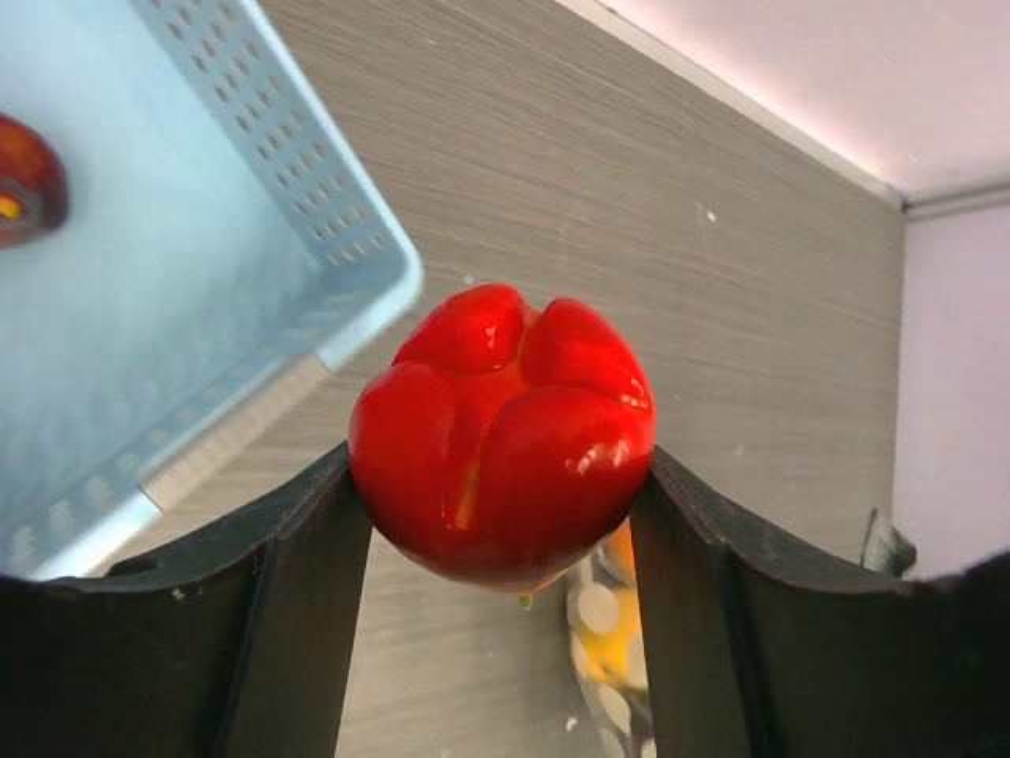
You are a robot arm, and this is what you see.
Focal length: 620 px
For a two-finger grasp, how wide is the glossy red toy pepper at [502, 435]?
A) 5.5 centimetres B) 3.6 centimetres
A)
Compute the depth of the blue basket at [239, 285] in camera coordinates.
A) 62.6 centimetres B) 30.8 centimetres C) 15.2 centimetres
B)
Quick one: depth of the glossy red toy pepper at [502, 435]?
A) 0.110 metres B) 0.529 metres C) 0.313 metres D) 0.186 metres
A)
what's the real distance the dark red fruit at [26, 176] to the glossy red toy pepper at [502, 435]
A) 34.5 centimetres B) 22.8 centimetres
B)
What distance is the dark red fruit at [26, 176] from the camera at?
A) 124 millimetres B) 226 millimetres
B)
